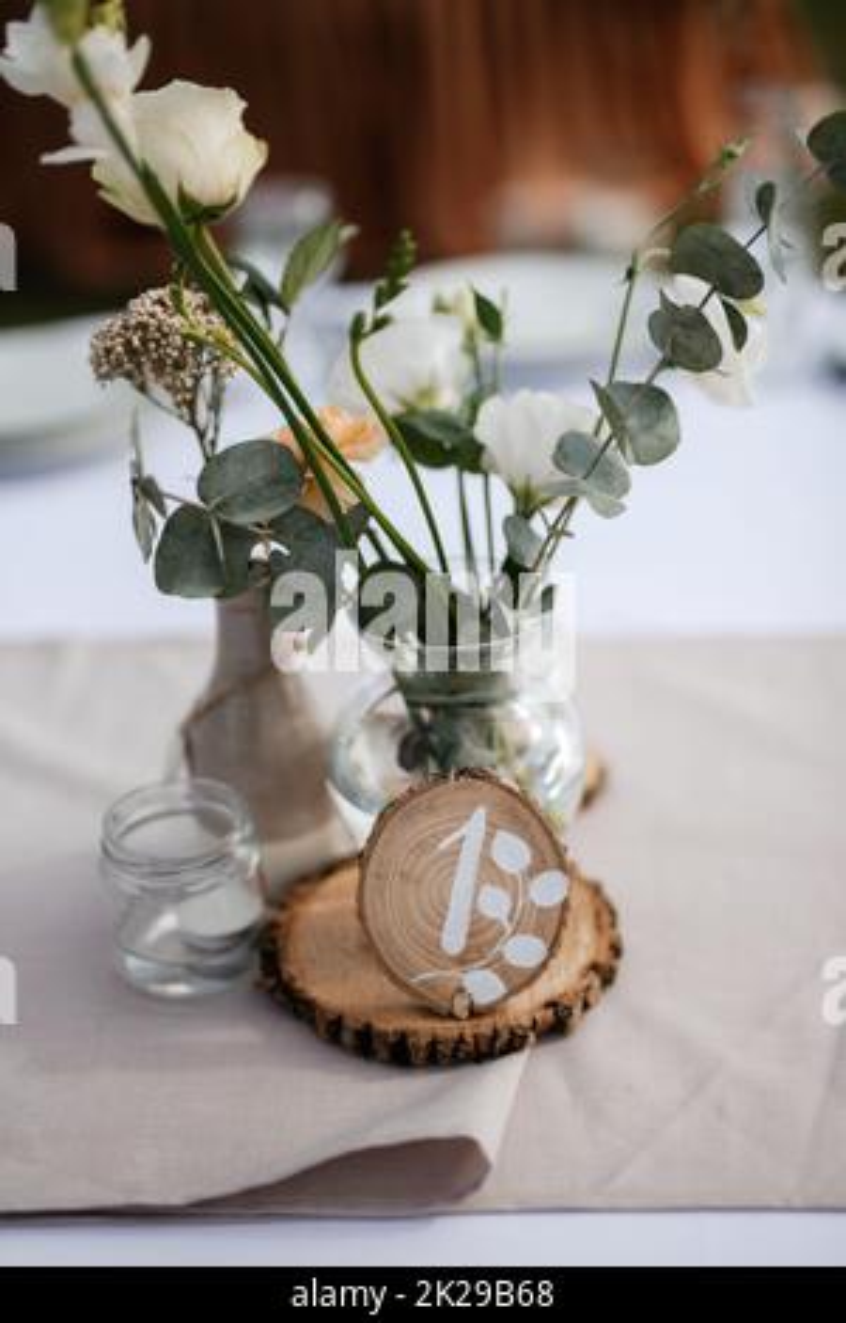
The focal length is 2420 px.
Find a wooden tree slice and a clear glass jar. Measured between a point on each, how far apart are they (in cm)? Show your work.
Wooden tree slice: pixel (390, 1014), depth ~ 101.8 cm
Clear glass jar: pixel (463, 726), depth ~ 103.8 cm
Offset across the image ~ 12.4 cm
Depth offset = 103.8 - 101.8 = 2.0 cm
Distance = sqrt(offset across the image**2 + depth offset**2) = sqrt(12.4**2 + 2.0**2) = 12.6 cm
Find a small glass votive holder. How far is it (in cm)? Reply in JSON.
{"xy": [184, 887], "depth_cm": 103.2}
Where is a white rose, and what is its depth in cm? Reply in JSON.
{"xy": [184, 150], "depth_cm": 88.7}
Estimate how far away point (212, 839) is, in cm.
105.3
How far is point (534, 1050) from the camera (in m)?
1.021
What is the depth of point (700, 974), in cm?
106.8
